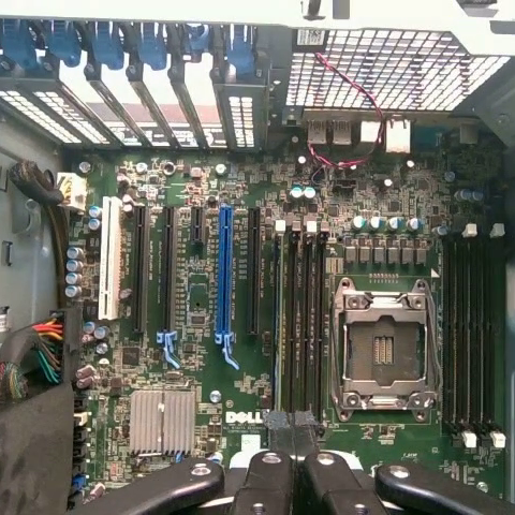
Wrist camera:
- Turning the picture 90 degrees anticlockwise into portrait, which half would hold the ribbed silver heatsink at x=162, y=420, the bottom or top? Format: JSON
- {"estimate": "bottom"}
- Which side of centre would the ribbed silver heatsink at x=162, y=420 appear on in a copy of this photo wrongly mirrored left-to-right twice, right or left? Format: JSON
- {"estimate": "left"}
